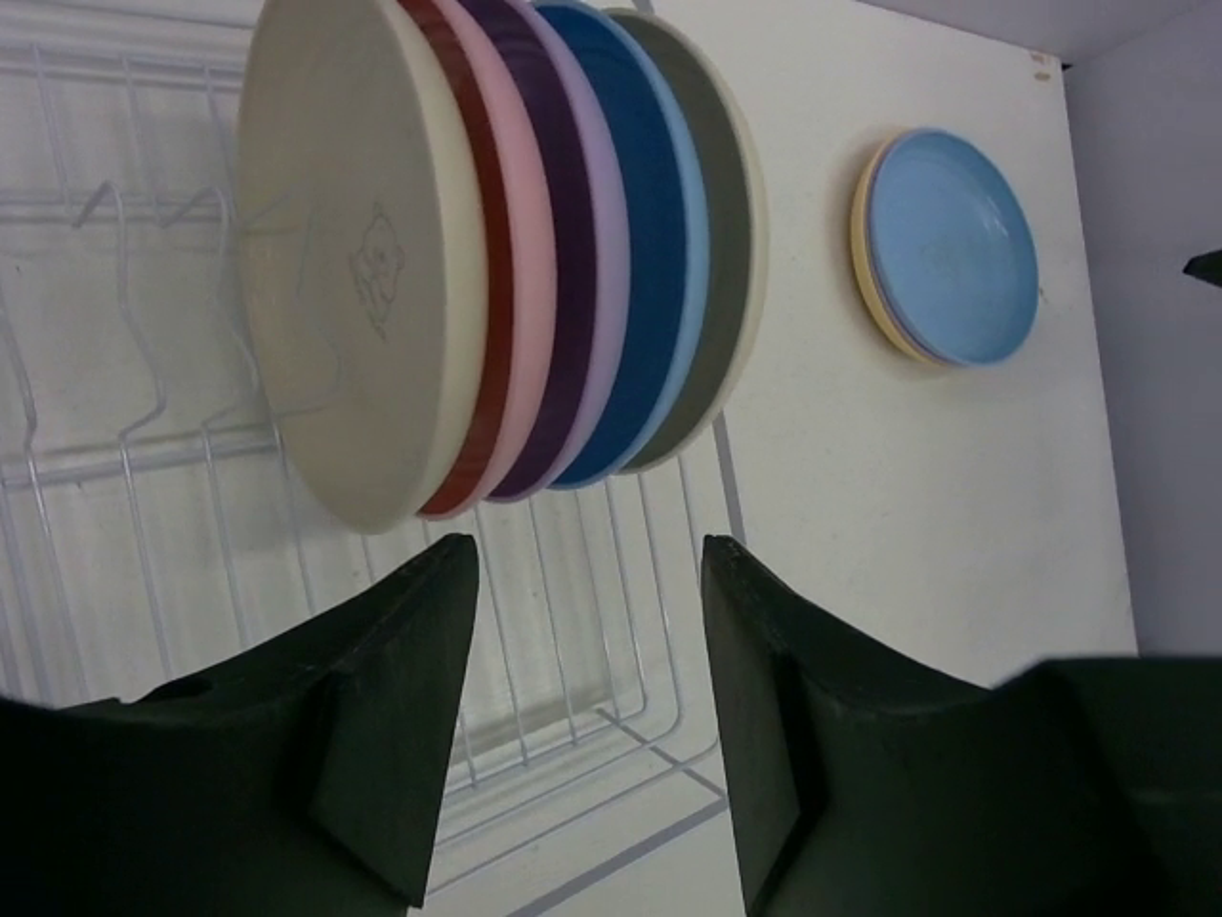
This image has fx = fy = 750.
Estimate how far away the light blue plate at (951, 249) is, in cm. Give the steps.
Physical size ≈ 19.7 cm
Edges: (910, 135), (992, 361)
Apparent size = √((992 - 910)² + (361 - 135)²) = 240 px
Depth = focal length · physical size / apparent size = 750 · 19.7 / 240 = 61.6 cm
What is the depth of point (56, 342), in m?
0.312
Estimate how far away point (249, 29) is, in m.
0.356
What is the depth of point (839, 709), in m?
0.063
